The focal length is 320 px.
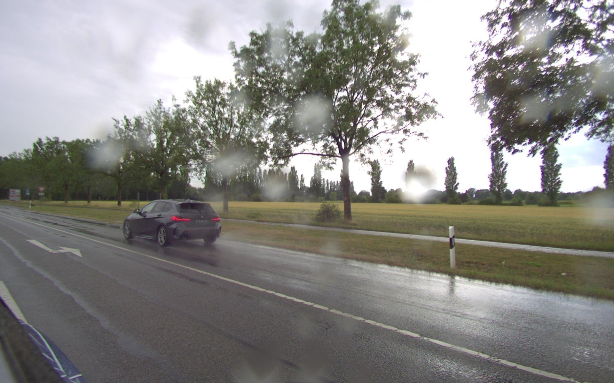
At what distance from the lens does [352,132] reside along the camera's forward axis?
14.4m

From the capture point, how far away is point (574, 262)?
815cm

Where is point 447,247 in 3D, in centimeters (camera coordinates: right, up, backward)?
(473, -182, -1042)

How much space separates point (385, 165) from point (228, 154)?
13.4 metres

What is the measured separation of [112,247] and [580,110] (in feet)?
46.5

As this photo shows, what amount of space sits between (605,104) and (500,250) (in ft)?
16.1

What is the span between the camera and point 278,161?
2494 centimetres

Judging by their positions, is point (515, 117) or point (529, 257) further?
point (515, 117)

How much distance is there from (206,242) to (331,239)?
5633mm

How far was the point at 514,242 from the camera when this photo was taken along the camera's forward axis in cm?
1280

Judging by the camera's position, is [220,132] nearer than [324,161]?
No

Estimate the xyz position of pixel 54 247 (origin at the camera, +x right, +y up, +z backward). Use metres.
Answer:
(-7.28, -1.63, -9.38)

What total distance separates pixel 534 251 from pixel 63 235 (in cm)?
1680

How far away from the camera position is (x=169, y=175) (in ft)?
122

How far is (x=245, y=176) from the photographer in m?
29.8

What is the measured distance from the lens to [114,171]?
149 ft

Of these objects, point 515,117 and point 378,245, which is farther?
point 515,117

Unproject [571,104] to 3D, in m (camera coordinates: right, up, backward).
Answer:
(7.66, 2.37, -9.08)

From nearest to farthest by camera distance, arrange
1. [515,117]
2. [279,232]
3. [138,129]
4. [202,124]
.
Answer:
[515,117], [279,232], [202,124], [138,129]

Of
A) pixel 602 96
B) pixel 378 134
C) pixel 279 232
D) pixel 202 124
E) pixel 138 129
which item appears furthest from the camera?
pixel 138 129

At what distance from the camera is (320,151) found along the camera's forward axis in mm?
23123

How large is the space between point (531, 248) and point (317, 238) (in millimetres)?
7602

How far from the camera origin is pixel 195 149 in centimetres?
2604
